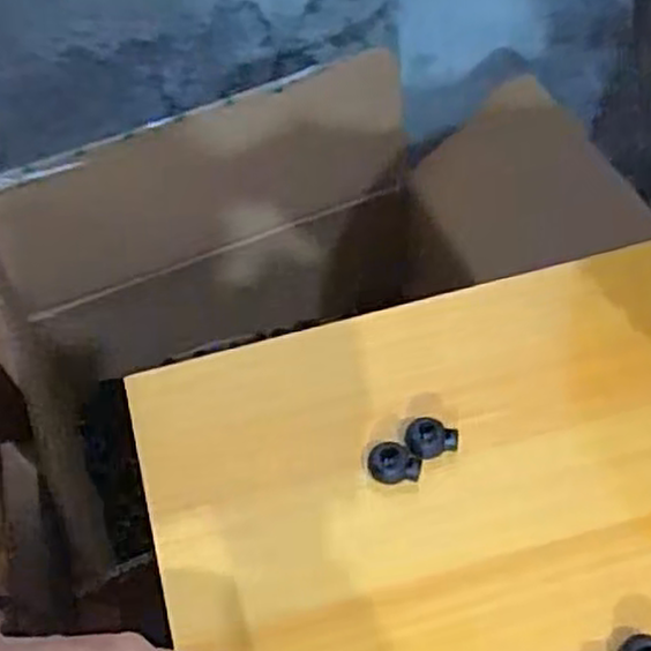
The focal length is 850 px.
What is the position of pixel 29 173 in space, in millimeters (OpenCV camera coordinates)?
(-247, -126, 711)

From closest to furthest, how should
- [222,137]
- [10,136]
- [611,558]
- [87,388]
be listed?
[611,558], [222,137], [87,388], [10,136]

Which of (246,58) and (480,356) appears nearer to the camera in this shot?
(480,356)

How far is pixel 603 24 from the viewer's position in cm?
104.6

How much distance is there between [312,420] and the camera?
1.242ft

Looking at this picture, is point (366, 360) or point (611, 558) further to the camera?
point (366, 360)

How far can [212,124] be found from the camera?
74.1 centimetres

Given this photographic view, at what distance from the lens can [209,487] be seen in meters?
0.361

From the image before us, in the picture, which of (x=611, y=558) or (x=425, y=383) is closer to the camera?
(x=611, y=558)

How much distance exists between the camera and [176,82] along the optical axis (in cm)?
94.8

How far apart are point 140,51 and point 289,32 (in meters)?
0.161

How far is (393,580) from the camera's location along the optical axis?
334 mm

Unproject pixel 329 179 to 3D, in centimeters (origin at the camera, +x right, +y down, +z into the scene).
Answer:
(0.4, -14.1, 83.7)

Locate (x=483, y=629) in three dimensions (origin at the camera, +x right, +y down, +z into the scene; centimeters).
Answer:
(6.0, 11.6, 32.2)

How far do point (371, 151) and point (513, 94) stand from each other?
16.4cm

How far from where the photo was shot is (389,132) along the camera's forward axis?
82.1 cm

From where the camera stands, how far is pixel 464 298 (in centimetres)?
41.2

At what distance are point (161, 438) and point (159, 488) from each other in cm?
2.4

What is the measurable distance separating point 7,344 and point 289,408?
514 mm

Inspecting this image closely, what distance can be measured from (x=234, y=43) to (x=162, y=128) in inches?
9.78

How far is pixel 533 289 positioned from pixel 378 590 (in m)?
0.165

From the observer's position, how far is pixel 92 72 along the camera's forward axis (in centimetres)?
92.4

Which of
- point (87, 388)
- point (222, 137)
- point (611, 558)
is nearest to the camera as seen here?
point (611, 558)
